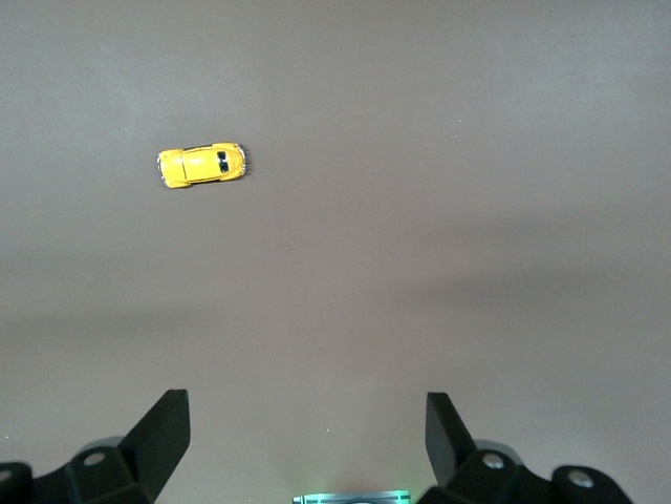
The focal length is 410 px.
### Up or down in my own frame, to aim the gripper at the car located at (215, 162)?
up

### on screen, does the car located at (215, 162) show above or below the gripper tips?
above

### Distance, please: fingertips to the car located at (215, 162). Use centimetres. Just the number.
39.7

